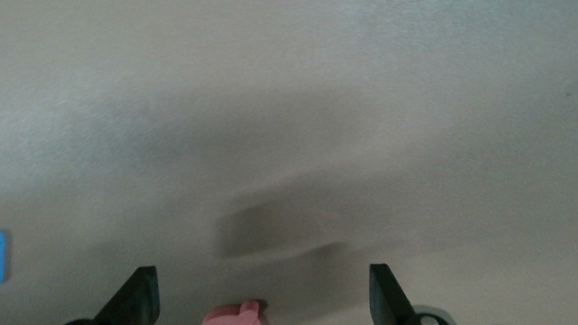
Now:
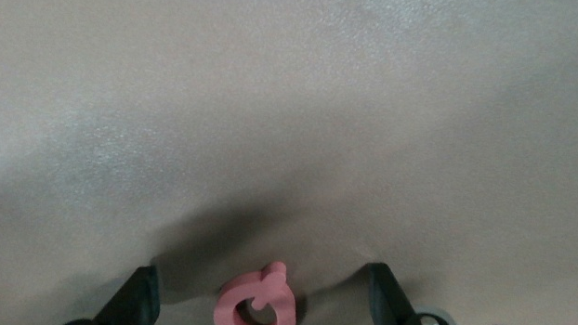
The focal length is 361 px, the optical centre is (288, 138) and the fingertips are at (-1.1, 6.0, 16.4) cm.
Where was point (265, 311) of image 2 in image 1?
out of view
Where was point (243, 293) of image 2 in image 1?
[222, 322]
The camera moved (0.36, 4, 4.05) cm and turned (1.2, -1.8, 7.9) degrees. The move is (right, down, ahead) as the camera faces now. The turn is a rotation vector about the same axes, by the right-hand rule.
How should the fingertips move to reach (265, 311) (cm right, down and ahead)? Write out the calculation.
In image 1: out of view, so can't triangulate
Depth ≈ 14.7 cm
Right of the camera = (x − centre x) × depth / focal length = (265 − 288) × 14.7 / 361 = -0.9 cm
Down from the camera = (y − centre y) × depth / focal length = (311 − 138) × 14.7 / 361 = 7.0 cm
From the fingertips = (right, down, depth) − fingertips = (-0.9, 7.0, 14.7) − (-1.1, 6.0, 16.4) = (0.2, 1.0, -1.7) cm
Between the fingers? yes
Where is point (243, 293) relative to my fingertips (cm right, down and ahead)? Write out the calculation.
In image 1: (222, 322)
Lens distortion: small
With the camera's turn undone = (222, 322) rotated by (-1.2, 1.8, -7.9) degrees = (260, 337)
Shift in y = 337 − 293 = 44 px
Pixels from centre = 337 − 138 = 199 px
Depth = (focal length × move down − pixels from centre × move ahead) / shift = (361 × 4 − 199 × 4.05) / 44 = (1444 − 805.95) / 44 = 638.05 / 44 = 14.5 cm
Right of the camera = (x − centre x) × depth / focal length = (243 − 288) × 14.5 / 361 = -1.8 cm
Down from the camera = (y − centre y) × depth / focal length = (293 − 138) × 14.5 / 361 = 6.2 cm
From the fingertips = (right, down, depth) − fingertips = (-1.8, 6.2, 14.5) − (-1.1, 6.0, 16.4) = (-0.7, 0.2, -1.9) cm
Between the fingers? yes
